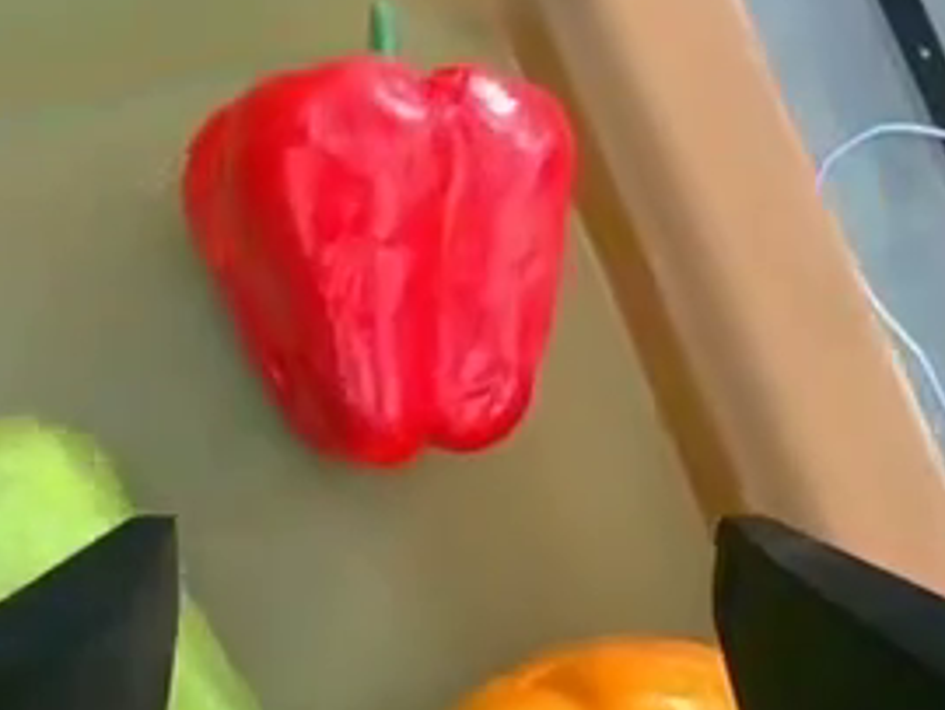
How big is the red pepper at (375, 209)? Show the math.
Real size ≈ 7.0 cm
Endpoints: (354, 462), (388, 57)
Size in the image = √((388 - 354)² + (462 - 57)²) = 406 px
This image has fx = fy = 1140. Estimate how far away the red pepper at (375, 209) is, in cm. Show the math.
Distance = focal length · real size / size in the image = 1140 · 7.0 / 406 = 19.7 cm
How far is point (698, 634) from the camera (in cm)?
25.0
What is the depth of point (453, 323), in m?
0.199
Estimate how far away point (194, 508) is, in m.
0.230
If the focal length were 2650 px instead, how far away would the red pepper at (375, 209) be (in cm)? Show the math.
Distance = focal length · real size / size in the image = 2650 · 7.0 / 406 = 45.7 cm
